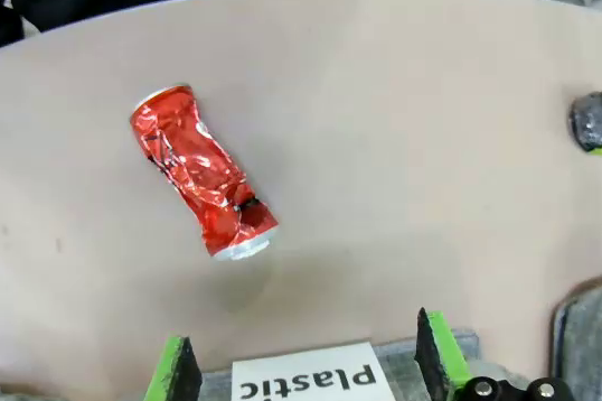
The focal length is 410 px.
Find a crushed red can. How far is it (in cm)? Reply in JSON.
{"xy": [205, 187], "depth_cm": 26.3}
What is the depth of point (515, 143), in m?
0.316
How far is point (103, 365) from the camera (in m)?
0.298
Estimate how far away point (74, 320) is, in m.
0.296
